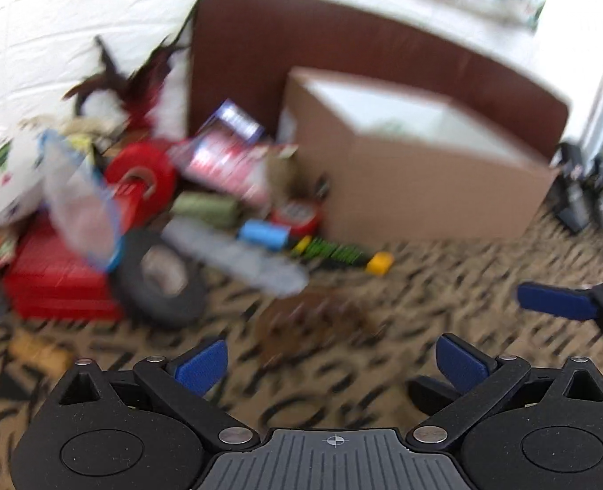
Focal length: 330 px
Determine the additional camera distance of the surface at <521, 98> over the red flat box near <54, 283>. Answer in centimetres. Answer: About 37.2 cm further away.
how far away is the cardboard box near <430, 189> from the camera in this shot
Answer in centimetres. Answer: Depth: 29.7 cm.
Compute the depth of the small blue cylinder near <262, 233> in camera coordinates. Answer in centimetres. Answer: Roughly 29.6 cm from the viewpoint.
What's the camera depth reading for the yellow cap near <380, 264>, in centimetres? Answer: 29.3 cm from the camera.
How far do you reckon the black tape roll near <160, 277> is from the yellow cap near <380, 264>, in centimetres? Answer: About 18.7 cm apart.
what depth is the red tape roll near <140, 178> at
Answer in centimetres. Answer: The camera is 29.1 cm from the red tape roll near <140, 178>.
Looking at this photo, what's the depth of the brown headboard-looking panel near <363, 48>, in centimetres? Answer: Its depth is about 44.3 cm.
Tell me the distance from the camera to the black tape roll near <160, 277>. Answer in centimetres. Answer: I'd estimate 20.8 cm.
